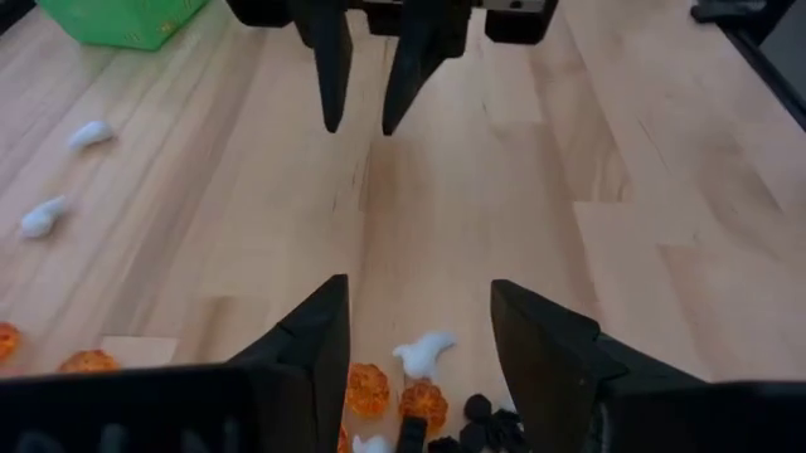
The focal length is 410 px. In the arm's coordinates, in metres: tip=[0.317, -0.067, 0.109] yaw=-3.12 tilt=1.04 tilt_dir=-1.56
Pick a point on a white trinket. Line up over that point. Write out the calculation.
White trinket: pixel (422, 356)
Where the gripper would land: (427, 411)
Offset right in the image ≈ -0.001 m
Offset up in the image ≈ 0.026 m
Image right, in the arm's axes = (cos(yaw), sin(yaw)) = (cos(-3.12), sin(-3.12)) = (-1.000, -0.022)
Image up, in the arm's axes = (-sin(yaw), cos(yaw)) = (0.022, -1.000)
Move = offset right × image right + offset up × image up = -0.001 × (-1.000, -0.022) + 0.026 × (0.022, -1.000) = (0.002, -0.026) m
New position = tip + move = (0.317, -0.067) + (0.002, -0.026) = (0.319, -0.093) m
Distance to move = √(0.002² + (-0.026)²) = 0.026 m
Already lined up (within 0.02 m)? 0.026 ≥ 0.02, so no
